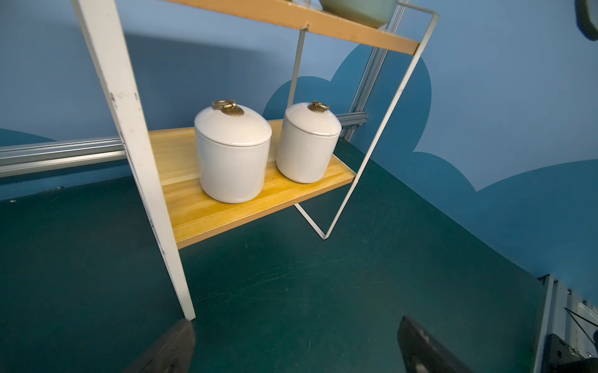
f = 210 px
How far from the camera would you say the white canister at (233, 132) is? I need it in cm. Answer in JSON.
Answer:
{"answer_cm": 18.7}
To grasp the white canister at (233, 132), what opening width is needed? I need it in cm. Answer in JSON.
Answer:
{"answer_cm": 7.0}
